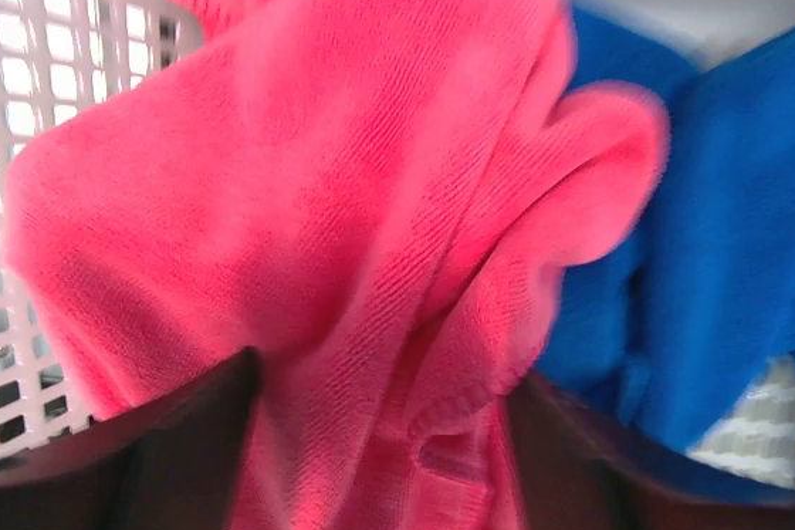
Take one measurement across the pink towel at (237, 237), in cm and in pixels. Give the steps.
Physical span ≈ 13.3 cm
Endpoints: (10, 170), (548, 329)
Span in the image = √((548 - 10)² + (329 - 170)²) = 561 px
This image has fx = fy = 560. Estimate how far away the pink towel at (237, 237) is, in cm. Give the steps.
Depth = focal length · physical span / span in the image = 560 · 13.3 / 561 = 13.3 cm
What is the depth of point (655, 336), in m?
0.173
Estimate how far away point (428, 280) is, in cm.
12.5
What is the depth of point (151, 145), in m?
0.134
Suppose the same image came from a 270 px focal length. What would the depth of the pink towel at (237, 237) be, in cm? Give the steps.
Depth = focal length · physical span / span in the image = 270 · 13.3 / 561 = 6.4 cm
